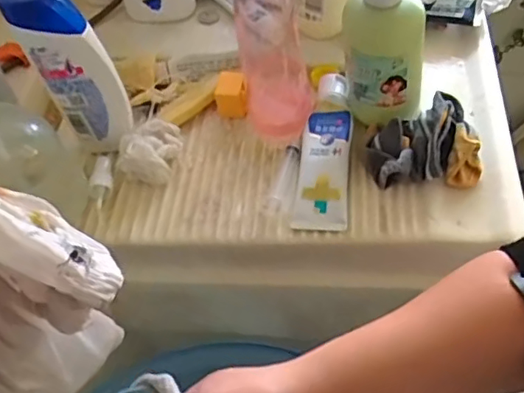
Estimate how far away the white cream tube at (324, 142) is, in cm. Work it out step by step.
Edge pixels: (327, 73), (319, 231)
True size ≈ 14.5 cm
Size in the image = √((327 - 319)² + (231 - 73)²) = 158 px
Focal length ≈ 560 px
Depth = focal length × true size / size in the image = 560 × 14.5 / 158 = 51.4 cm
